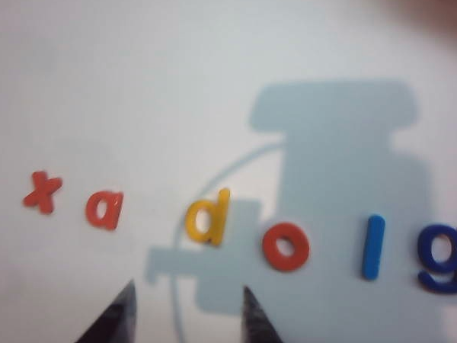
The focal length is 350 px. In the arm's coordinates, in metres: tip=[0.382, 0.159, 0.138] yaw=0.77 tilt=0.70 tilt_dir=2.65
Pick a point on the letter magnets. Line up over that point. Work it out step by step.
Letter magnets: pixel (208, 216)
Going straight down, the gripper lands at: (251, 245)
Error right in the image ≈ -0.024 m
Error up in the image ≈ 0.015 m
Image right, in the arm's axes = (cos(yaw), sin(yaw)) = (cos(0.77), sin(0.77)) = (0.718, 0.696)
Image up, in the arm's axes = (-sin(yaw), cos(yaw)) = (-0.696, 0.718)
Move = error right · image right + error up · image up = -0.024 · (0.718, 0.696) + 0.015 · (-0.696, 0.718) = (-0.028, -0.006) m
Target = tip + move = (0.382, 0.159) + (-0.028, -0.006) = (0.354, 0.153) m
Distance to move = √((-0.028)² + (-0.006)²) = 0.029 m
Already lined up (within 0.02 m)? 0.029 ≥ 0.02, so no
